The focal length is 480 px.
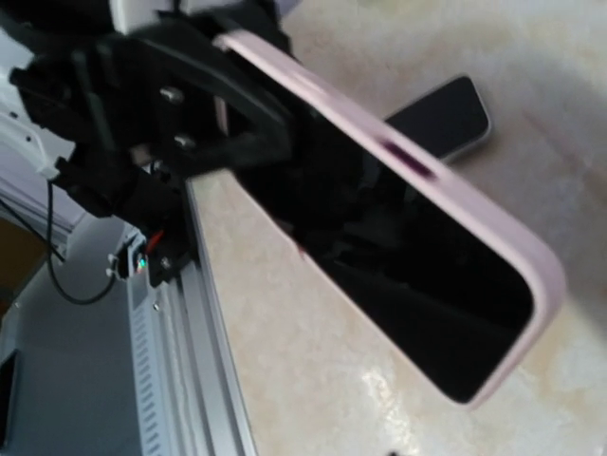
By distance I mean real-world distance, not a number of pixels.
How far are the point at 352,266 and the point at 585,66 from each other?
10.11 inches

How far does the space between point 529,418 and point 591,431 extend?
0.108 feet

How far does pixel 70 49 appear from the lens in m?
0.238

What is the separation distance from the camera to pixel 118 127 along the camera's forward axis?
0.199 meters

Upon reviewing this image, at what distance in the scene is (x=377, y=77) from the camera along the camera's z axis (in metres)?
0.440

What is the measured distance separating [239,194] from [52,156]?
7.54 inches

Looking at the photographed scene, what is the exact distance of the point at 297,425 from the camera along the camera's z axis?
12.72 inches

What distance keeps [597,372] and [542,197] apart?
11.3 cm

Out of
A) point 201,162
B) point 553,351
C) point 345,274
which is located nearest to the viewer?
point 345,274

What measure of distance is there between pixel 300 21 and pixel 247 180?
1.512ft

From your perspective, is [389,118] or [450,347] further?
[389,118]

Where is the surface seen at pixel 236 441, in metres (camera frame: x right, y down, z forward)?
(-0.047, 0.162, 0.349)

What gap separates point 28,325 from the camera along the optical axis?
732 millimetres

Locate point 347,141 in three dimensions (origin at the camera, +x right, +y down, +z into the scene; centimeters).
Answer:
(1.4, -2.5, 13.9)

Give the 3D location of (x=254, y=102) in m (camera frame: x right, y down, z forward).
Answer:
(-0.015, -0.042, 0.159)

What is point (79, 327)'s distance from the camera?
1.976 feet

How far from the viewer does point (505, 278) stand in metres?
0.109

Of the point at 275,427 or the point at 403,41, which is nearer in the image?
the point at 275,427

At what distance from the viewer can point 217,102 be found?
7.82 inches

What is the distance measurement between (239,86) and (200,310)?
0.323 m

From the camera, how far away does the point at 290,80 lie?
5.91 inches

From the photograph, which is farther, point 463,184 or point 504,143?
point 504,143

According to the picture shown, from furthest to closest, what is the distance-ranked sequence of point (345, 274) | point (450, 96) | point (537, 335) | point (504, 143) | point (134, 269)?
point (134, 269) → point (450, 96) → point (504, 143) → point (345, 274) → point (537, 335)
